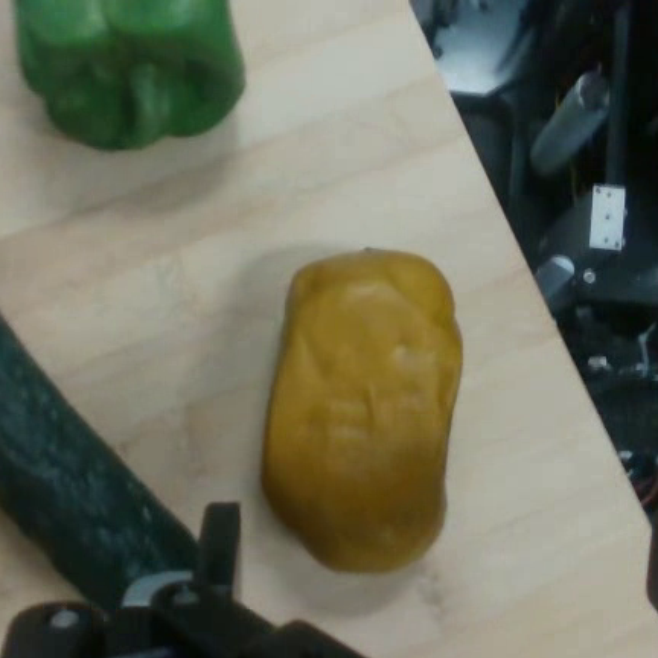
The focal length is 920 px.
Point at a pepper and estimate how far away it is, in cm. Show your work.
Pixel: (128, 72)
Endpoints: (23, 74), (244, 74)
Apparent span = 244 - 23 = 221 px
Real span ≈ 6.5 cm
Distance = focal length × real span / apparent span = 920 × 6.5 / 221 = 27.1 cm
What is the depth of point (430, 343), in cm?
25.4
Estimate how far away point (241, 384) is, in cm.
30.0
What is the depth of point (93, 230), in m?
0.305
